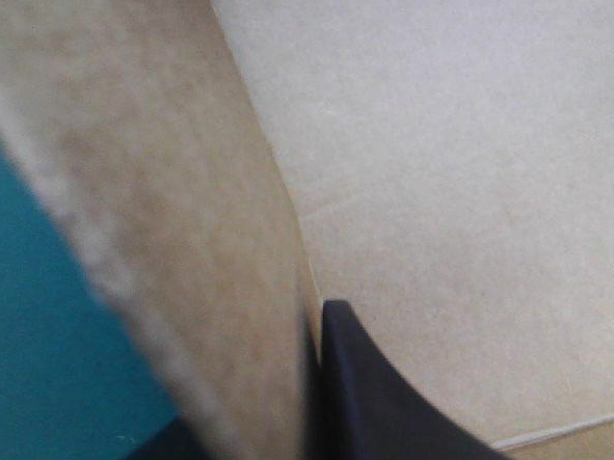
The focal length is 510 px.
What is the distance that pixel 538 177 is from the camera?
0.166 meters

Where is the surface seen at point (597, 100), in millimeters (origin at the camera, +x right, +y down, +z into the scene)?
(90, -41, 160)

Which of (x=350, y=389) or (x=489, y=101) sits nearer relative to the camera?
(x=350, y=389)

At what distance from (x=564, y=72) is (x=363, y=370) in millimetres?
124

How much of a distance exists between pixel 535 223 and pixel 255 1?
0.115 metres

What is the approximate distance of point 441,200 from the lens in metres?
0.169

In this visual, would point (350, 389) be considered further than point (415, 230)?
No

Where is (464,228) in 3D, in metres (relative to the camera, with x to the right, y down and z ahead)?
(0.052, 0.000, 0.171)

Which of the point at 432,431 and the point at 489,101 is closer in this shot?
the point at 432,431

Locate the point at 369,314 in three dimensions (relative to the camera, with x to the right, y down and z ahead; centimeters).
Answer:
(2.1, 2.9, 17.8)

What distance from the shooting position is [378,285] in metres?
0.176

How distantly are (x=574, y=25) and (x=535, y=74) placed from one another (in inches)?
0.69

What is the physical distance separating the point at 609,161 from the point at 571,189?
0.014m

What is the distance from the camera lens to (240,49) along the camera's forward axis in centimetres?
16.0

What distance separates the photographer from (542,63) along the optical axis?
158mm

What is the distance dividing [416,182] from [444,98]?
0.092 feet

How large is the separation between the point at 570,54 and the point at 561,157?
32 millimetres

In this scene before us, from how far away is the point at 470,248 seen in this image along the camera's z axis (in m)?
0.173

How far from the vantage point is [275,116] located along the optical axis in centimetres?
16.4

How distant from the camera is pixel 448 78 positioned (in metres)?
0.160

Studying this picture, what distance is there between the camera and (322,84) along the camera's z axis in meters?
0.161
